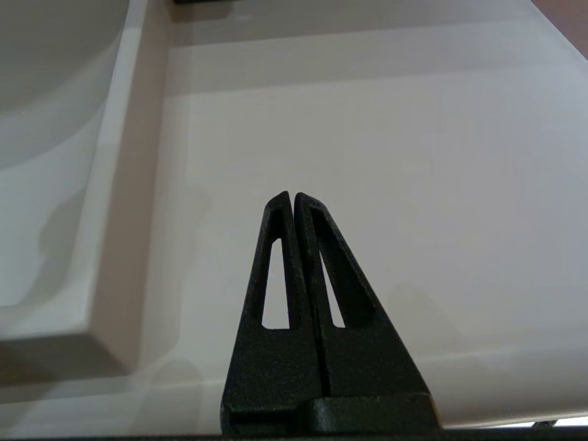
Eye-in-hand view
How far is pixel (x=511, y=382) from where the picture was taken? 8.3 in
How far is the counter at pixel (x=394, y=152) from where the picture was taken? 12.1 in
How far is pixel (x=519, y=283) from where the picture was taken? 9.6 in
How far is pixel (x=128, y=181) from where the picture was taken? 9.3 in
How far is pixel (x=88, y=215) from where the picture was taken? 8.0 in
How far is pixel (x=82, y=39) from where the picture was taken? 14.4 in
